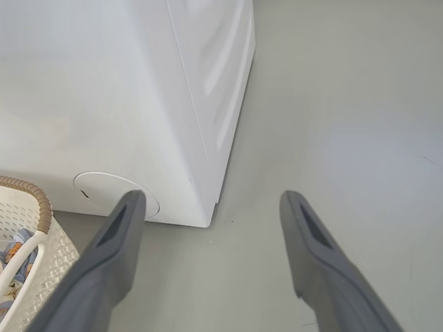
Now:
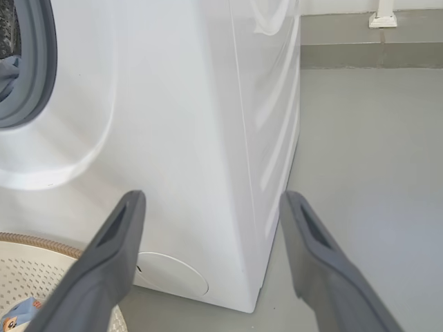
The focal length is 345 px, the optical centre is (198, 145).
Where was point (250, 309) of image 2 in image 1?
[206, 224]
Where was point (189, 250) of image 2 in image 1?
[130, 165]
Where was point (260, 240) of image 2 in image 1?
[209, 151]
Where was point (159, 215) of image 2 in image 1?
[88, 128]
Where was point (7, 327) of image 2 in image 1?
out of view
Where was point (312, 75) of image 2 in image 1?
out of view
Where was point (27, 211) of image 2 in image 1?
out of view
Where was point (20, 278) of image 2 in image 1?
out of view
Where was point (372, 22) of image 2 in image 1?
out of view
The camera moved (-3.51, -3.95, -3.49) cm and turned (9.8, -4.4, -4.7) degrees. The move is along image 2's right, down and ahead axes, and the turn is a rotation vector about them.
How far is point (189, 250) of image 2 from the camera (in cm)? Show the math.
Same point in image 1: (130, 165)
Lens distortion: small
Without the rotation = (130, 165) rotated by (-9.8, 4.4, 4.7) degrees = (152, 220)
Parallax in x = 152 − 189 = -37 px
Pixels from centre = 152 − 198 = -46 px
Depth = (focal length × move right − pixels from centre × move ahead) ÷ parallax = (345 × (-3.51) − (-46) × (-3.49)) ÷ (-37) = (-1210.95 − 160.54) ÷ (-37) = -1371.49 ÷ (-37) = 37.1 cm
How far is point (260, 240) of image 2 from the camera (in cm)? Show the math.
Same point in image 1: (209, 151)
Lens distortion: small
Without the rotation = (209, 151) rotated by (-9.8, 4.4, 4.7) degrees = (233, 213)
Parallax in x = 233 − 260 = -27 px
Pixels from centre = 233 − 198 = 35 px
Depth = (focal length × move right − pixels from centre × move ahead) ÷ parallax = (345 × (-3.51) − 35 × (-3.49)) ÷ (-27) = (-1210.95 − (-122.15)) ÷ (-27) = -1088.8 ÷ (-27) = 40.3 cm
